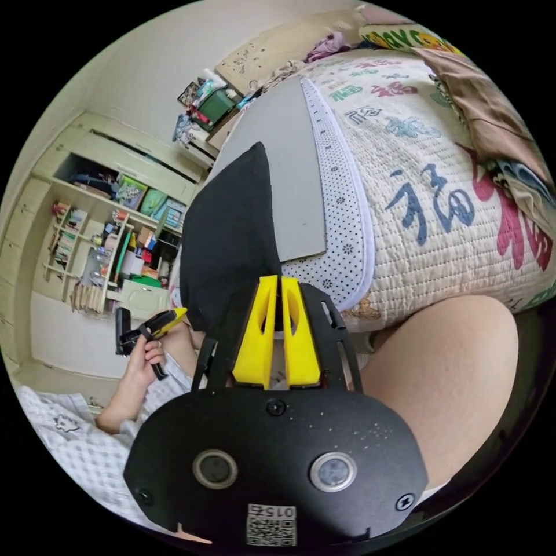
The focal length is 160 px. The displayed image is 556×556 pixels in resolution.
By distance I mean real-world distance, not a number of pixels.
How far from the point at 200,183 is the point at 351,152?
272.7cm

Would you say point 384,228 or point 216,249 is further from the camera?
point 216,249

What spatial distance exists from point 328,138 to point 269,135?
0.732 feet

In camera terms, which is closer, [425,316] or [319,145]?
[425,316]

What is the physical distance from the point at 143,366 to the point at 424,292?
0.50 metres

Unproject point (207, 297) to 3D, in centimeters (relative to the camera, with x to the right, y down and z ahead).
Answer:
(-11.3, 2.3, 24.2)

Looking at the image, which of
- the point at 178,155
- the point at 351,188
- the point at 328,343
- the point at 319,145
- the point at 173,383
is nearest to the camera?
the point at 328,343

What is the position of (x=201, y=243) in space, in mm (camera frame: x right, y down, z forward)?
(-143, -72, 275)

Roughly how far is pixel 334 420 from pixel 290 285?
0.08m

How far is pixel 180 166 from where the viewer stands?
1818 mm

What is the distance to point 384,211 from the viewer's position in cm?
14.1

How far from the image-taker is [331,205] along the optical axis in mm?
174

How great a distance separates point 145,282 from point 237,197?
2.07 meters

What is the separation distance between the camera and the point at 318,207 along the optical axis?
0.18 meters

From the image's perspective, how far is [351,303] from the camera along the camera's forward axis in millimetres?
161

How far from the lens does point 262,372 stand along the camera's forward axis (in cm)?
6.1

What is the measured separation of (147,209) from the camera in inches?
61.50

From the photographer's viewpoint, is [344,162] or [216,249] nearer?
[344,162]

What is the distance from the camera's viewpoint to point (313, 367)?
0.203 feet

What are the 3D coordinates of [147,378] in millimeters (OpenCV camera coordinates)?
(-289, 210, 252)

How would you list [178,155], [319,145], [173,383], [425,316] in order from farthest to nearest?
[178,155] → [173,383] → [319,145] → [425,316]

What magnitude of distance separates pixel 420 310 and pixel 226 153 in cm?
77.5

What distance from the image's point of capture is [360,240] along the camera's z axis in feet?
0.48
